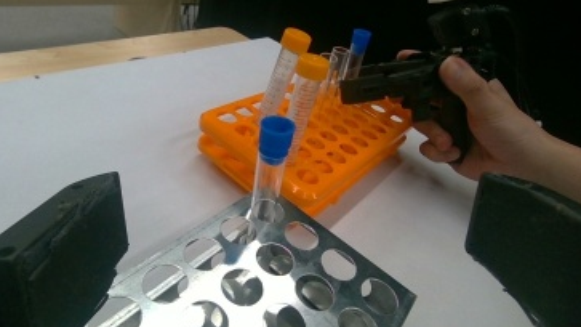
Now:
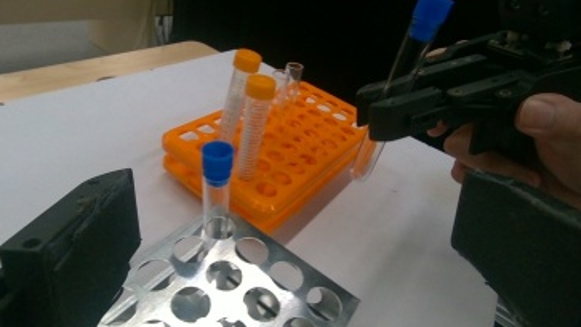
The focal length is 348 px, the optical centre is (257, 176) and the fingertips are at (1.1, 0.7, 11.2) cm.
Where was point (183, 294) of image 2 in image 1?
[230, 276]
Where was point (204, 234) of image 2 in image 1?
[251, 216]
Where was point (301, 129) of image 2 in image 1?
[340, 118]
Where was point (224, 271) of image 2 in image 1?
[275, 255]
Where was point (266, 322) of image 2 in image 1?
[321, 312]
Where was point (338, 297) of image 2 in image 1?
[393, 291]
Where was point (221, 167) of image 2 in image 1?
[280, 143]
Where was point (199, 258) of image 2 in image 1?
[246, 240]
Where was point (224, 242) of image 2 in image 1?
[273, 225]
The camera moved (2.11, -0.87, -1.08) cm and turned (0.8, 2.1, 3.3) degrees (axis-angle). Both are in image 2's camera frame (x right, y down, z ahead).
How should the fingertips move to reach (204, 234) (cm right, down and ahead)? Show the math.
In image 1: (251, 216)
Lens distortion: small
With the camera's turn undone = (251, 216) rotated by (-0.8, -2.1, -3.3) degrees = (241, 222)
Parallax in x = 241 - 204 = 37 px
Pixels from centre = 241 - 257 = -16 px
Depth = (focal length * move right - pixels from centre * move ahead) / parallax = (348 * 2.11 - (-16) * (-1.08)) / 37 = (734.28 - 17.28) / 37 = 717 / 37 = 19.4 cm
Right of the camera = (x - centre x) * depth / focal length = (204 - 257) * 19.4 / 348 = -3.0 cm
Down from the camera = (y - centre y) * depth / focal length = (234 - 176) * 19.4 / 348 = 3.2 cm
Offset = (right, down, depth) - fingertips = (-3.0, 3.2, 19.4) - (1.1, 0.7, 11.2) = (-4.1, 2.5, 8.2) cm
If I closed now, would that point be between the fingertips? no
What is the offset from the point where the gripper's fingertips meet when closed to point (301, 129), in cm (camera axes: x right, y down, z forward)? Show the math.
In image 1: (340, 118)
Lens distortion: small
With the camera's turn undone = (340, 118) rotated by (-0.8, -2.1, -3.3) degrees = (323, 119)
Parallax in x = 323 - 301 = 22 px
Pixels from centre = 323 - 257 = 66 px
Depth = (focal length * move right - pixels from centre * move ahead) / parallax = (348 * 2.11 - 66 * (-1.08)) / 22 = (734.28 - (-71.28)) / 22 = 805.56 / 22 = 36.6 cm
Right of the camera = (x - centre x) * depth / focal length = (301 - 257) * 36.6 / 348 = 4.6 cm
Down from the camera = (y - centre y) * depth / focal length = (129 - 176) * 36.6 / 348 = -4.9 cm
Offset = (right, down, depth) - fingertips = (4.6, -4.9, 36.6) - (1.1, 0.7, 11.2) = (3.5, -5.6, 25.4) cm
If I closed now, would that point be between the fingertips? no
